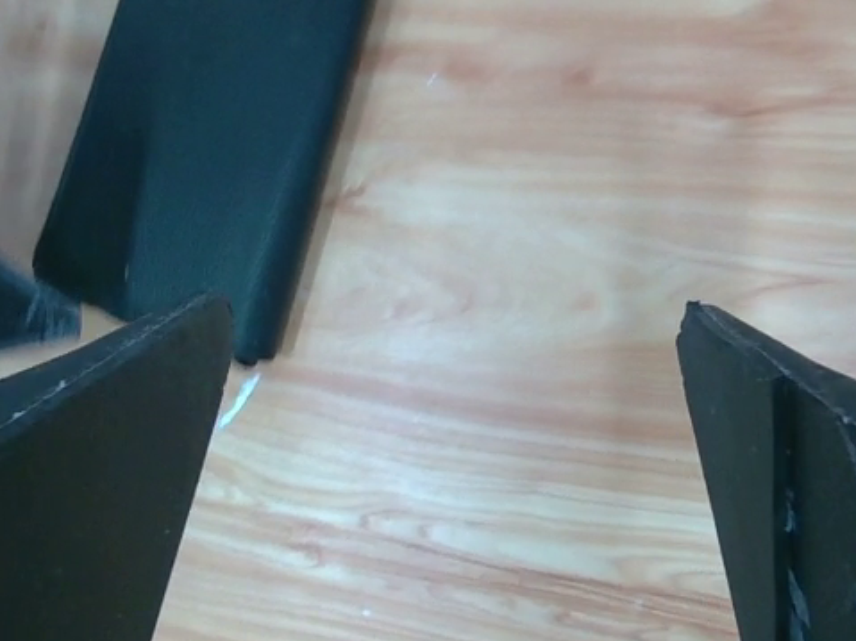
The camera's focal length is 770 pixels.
Looking down the gripper's axis, the fingertips are behind the leather at (181, 215) by 128 mm.
The side-to-side move that centers the gripper on the leather at (181, 215) is 122 mm to the left.
